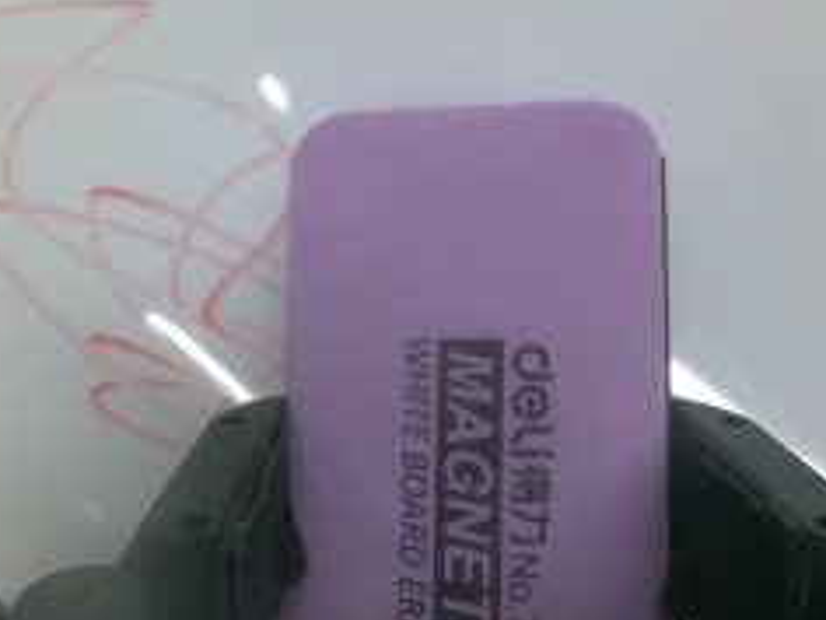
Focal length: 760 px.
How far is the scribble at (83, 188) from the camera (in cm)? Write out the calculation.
Actual size ≈ 4.8 cm
Edges: (0, 268), (193, 85)
Size in the image = √((193 − 0)² + (268 − 85)²) = 266 px
Depth = focal length × actual size ÷ size in the image = 760 × 4.8 ÷ 266 = 13.7 cm
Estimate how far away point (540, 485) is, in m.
0.08
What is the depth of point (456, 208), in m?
0.09
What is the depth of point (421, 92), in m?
0.13
